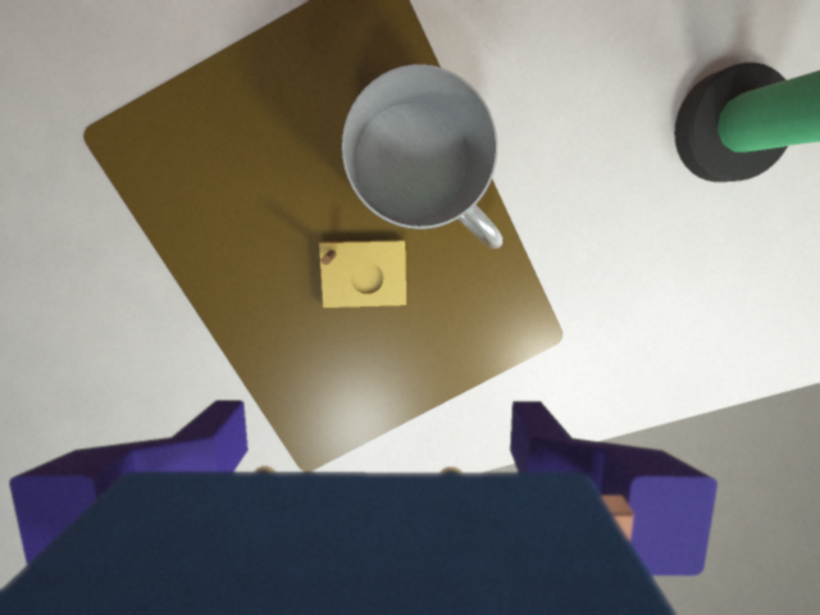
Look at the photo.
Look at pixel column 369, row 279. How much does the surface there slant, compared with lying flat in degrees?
0
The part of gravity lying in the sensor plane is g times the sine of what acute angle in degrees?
13
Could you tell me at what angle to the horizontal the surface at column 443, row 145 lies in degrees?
0
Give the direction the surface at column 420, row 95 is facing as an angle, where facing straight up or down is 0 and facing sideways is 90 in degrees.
88
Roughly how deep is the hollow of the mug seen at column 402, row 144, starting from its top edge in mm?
87
